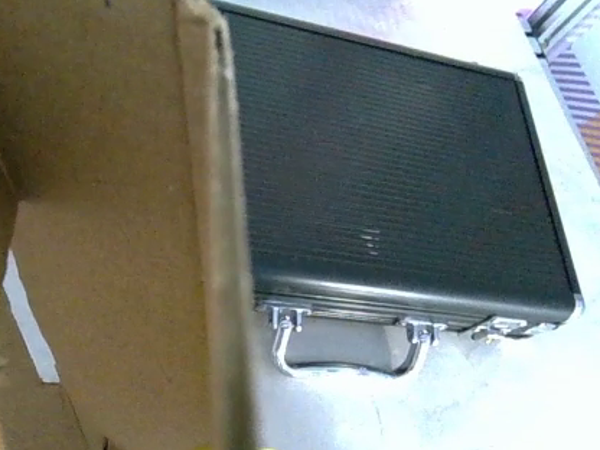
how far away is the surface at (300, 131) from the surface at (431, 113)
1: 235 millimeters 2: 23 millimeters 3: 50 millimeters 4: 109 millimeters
4
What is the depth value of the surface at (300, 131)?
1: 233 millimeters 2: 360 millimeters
2
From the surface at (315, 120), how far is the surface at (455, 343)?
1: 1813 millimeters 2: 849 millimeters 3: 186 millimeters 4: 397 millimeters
3
